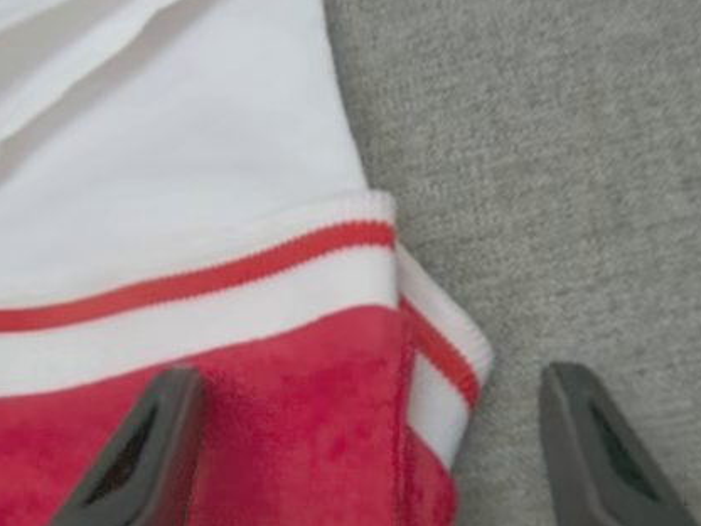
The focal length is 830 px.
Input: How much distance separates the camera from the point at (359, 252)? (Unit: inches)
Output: 4.2
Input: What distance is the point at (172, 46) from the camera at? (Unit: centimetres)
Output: 14.3
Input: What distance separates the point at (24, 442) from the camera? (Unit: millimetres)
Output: 121
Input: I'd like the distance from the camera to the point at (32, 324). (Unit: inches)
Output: 4.9
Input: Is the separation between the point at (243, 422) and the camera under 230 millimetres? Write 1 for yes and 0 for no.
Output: 1
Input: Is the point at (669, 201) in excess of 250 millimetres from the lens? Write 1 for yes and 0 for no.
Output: 0
